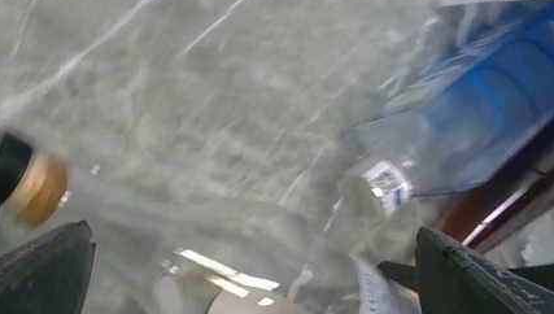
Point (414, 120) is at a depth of 0.293 m.
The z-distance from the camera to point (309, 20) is 0.321 m.
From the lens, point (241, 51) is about 0.298 m away.
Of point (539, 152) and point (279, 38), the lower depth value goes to point (279, 38).
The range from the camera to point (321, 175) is 0.345 m.
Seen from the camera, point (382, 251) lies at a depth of 0.389 m.
